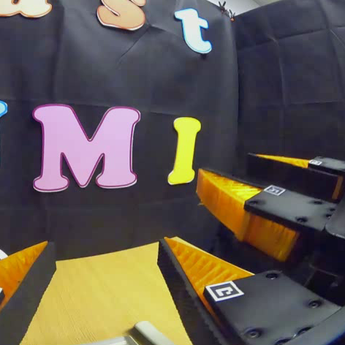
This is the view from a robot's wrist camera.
(1) The point at (110, 135) or the table @ (93, 297), which one's closer?
Solution: table @ (93, 297)
(2) How much is the distance from the point at (216, 104) to the table @ (93, 297)? Answer in m. Digits only.
Solution: 0.779
(3) If I'm looking through this camera, how far away is the point at (216, 104)? Answer in m. Digits only.
Solution: 0.805
(4) What's the distance to the point at (23, 244) from the camera position? Answer in m. Digits only.
Solution: 0.510
(5) Checking: how far is the point at (233, 131) from the point at (89, 59)? Answer in m. Digits only.
Solution: 0.591
(6) The point at (280, 29) is how far from the point at (23, 244)? Answer in m. Digits only.
Solution: 1.164
(7) How far is the point at (89, 59) from where the picture was taken? Answer in m. Digits only.
Solution: 0.521
